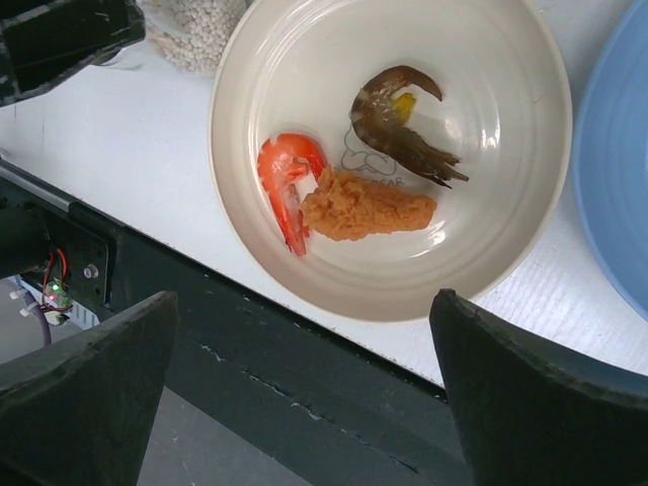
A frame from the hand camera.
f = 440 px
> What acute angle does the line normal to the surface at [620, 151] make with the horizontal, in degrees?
61 degrees.
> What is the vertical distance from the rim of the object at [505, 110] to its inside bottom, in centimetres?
2.1 cm.
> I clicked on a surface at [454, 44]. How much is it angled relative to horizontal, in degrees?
2 degrees.
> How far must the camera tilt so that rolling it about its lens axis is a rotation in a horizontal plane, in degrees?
30 degrees.
